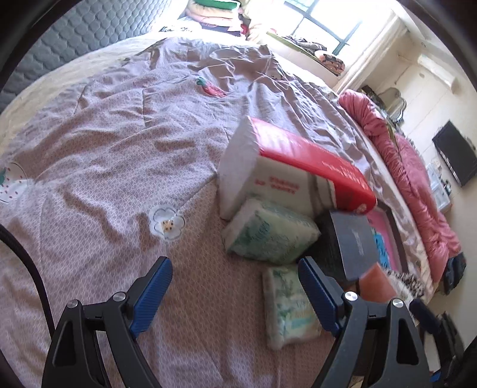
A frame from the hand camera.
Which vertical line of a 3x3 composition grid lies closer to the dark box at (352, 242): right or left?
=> right
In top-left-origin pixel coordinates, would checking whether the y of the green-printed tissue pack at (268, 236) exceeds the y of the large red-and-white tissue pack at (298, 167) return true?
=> yes
